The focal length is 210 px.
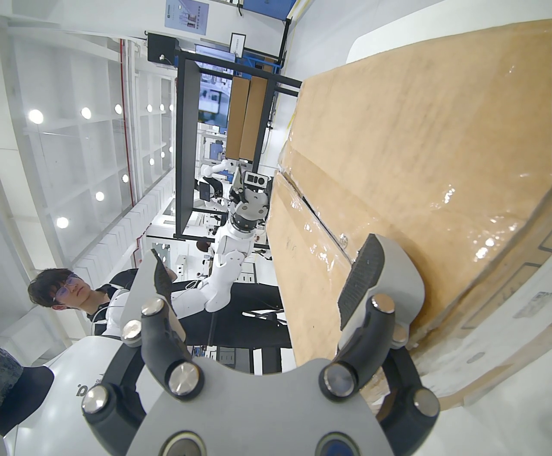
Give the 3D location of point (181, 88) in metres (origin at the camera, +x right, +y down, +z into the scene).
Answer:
(-0.341, -0.544, 0.763)

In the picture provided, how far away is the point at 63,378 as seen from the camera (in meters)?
0.37

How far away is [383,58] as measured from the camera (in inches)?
4.79

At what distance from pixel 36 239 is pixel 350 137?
4.68 m

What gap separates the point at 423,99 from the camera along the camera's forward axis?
92mm

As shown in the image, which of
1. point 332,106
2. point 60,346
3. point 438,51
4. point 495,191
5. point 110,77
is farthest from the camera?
point 110,77

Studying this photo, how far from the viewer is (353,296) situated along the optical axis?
8.6cm

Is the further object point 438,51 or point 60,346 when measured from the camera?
point 60,346

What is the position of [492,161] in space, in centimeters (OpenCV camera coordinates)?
(7.3, -2.3, 6.4)

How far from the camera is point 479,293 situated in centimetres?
6.8

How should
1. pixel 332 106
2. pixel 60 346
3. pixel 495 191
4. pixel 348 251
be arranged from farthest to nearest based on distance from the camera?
pixel 60 346 → pixel 332 106 → pixel 348 251 → pixel 495 191

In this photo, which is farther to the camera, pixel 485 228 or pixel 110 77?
pixel 110 77

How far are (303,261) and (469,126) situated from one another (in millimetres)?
165

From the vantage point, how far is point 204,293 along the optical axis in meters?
0.65

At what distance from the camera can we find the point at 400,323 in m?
0.08

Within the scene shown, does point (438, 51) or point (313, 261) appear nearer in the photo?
point (438, 51)

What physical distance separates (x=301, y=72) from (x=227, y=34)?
6.033 feet

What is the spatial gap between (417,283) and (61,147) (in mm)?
5087

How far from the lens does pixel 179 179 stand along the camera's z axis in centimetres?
90.8

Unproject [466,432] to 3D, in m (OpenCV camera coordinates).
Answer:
(0.191, 0.194, 0.184)

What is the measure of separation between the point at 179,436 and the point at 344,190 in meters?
0.15

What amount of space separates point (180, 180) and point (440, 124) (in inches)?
38.24

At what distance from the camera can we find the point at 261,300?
40.18 inches
